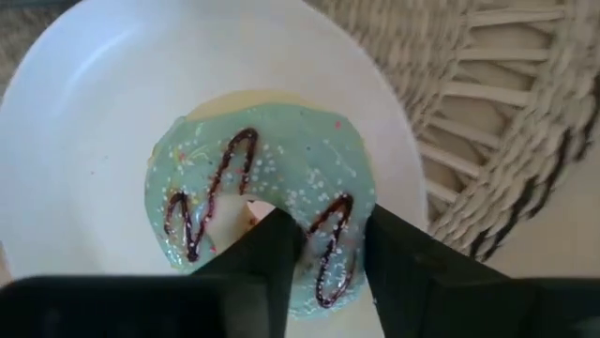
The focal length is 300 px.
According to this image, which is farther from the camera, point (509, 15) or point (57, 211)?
point (57, 211)

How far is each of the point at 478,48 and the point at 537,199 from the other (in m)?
0.07

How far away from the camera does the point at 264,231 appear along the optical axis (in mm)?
78

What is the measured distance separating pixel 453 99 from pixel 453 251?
8.4 centimetres

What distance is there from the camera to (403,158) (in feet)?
0.37

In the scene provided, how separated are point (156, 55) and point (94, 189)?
77 mm

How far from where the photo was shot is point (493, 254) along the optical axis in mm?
138

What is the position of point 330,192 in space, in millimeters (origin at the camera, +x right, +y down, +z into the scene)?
(9, 7, 86)

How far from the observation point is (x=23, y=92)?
0.444 ft

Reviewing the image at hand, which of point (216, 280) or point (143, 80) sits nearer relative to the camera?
point (216, 280)

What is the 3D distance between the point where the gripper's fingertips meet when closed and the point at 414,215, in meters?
0.03

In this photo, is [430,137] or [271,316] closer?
[271,316]

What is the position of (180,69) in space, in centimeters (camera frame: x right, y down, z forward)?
(-5.6, -4.6, 14.2)

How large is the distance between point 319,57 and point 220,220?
0.07 m

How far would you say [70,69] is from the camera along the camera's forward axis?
141 mm

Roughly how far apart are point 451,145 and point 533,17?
0.195 feet

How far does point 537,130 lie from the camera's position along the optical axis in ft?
0.42

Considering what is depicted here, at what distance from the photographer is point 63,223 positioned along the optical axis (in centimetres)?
15.5

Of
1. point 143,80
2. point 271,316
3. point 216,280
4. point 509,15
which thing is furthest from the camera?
point 143,80

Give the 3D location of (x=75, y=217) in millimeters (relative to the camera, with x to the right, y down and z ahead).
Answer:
(-116, 26, 158)

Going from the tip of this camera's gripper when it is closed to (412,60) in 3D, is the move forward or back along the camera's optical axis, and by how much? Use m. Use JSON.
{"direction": "forward", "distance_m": 0.022}

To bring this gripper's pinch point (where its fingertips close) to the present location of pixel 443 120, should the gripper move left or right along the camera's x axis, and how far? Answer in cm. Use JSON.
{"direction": "right", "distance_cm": 5.3}

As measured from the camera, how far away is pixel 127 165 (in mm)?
155

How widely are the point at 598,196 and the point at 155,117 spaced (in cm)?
20.4

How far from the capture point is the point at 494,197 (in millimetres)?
133

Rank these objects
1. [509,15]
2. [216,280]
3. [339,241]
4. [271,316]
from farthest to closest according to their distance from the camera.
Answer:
[509,15]
[339,241]
[271,316]
[216,280]

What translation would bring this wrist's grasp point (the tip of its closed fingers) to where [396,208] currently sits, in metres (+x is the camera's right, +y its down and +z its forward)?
(0.026, -0.003, 0.004)
